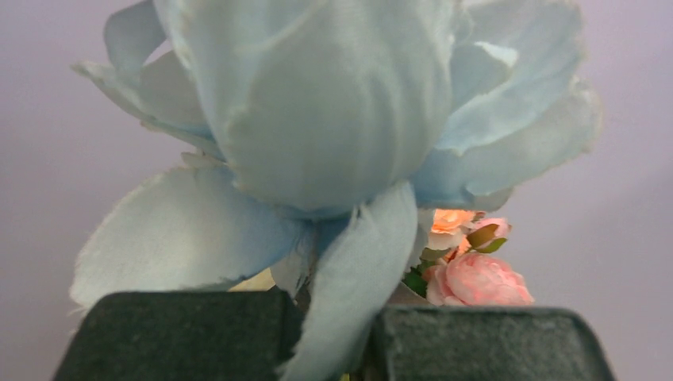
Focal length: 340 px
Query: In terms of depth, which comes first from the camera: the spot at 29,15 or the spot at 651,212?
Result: the spot at 29,15
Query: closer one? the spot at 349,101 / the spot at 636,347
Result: the spot at 349,101
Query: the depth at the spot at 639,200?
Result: approx. 53.6 cm
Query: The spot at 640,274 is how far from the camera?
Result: approx. 56.2 cm
